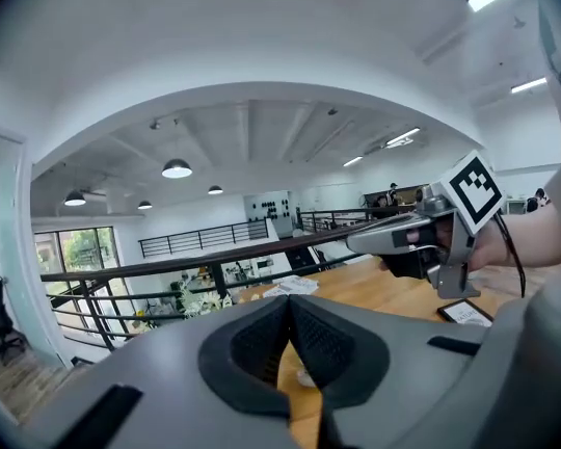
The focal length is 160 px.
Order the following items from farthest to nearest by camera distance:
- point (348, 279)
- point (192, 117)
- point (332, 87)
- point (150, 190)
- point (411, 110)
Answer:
1. point (150, 190)
2. point (192, 117)
3. point (411, 110)
4. point (332, 87)
5. point (348, 279)

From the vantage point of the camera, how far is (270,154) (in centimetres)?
588.4

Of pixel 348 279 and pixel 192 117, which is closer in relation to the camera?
pixel 348 279

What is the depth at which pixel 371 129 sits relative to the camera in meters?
4.199

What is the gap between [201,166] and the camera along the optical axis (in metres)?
5.328

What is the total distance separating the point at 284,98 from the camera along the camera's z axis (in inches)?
43.96

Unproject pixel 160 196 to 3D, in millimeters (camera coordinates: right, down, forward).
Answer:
(-4850, -1089, 5412)

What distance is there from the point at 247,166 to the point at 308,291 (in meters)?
6.298

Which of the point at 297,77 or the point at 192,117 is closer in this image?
the point at 297,77

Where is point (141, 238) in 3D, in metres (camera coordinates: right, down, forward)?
(-6.110, 0.651, 5.624)

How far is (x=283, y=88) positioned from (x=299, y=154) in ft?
17.899

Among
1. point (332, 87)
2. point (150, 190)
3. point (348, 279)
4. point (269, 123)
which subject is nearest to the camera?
point (348, 279)

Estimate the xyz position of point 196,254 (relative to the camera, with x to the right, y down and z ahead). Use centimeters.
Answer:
(-359.3, 128.5, 625.6)

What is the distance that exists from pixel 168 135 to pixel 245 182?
11.604 feet

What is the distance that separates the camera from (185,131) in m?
3.091

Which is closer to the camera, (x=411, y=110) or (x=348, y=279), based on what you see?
(x=348, y=279)

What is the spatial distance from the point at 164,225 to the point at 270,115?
19.525 ft

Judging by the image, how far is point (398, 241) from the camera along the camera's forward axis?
14.9 cm

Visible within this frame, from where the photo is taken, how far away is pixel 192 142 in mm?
3675

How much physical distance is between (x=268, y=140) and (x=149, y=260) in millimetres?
6991

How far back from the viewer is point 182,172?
7.772ft

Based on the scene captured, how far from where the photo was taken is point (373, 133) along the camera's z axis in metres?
4.457

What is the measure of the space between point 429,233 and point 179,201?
705.8 cm
